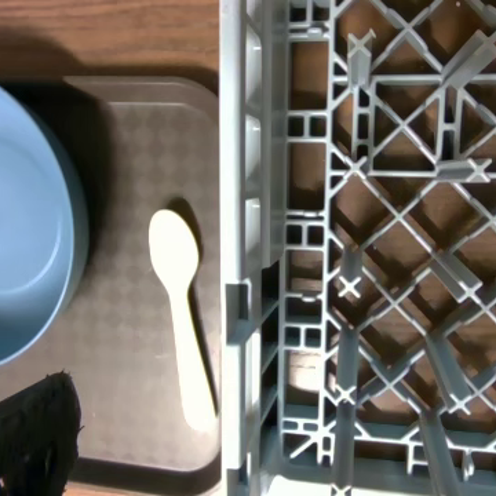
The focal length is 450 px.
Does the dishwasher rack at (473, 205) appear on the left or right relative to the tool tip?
Right.
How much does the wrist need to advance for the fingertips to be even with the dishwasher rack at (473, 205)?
17.7 centimeters.
